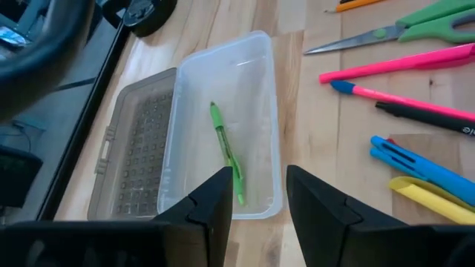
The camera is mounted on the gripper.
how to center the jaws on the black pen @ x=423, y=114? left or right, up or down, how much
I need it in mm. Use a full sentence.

To aim the arm at the black pen @ x=423, y=114, jog it 144 mm to the right and 4 mm up.

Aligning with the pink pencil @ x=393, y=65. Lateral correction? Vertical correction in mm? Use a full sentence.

Aligning the claw with the pink pencil @ x=393, y=65 in the end effector's frame takes 136 mm to the right and 41 mm up.

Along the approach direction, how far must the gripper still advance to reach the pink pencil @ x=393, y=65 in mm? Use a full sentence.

Along where the gripper points, the separation between its tips and the pink pencil @ x=393, y=65 is 140 mm.

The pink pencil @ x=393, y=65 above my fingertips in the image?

Yes.

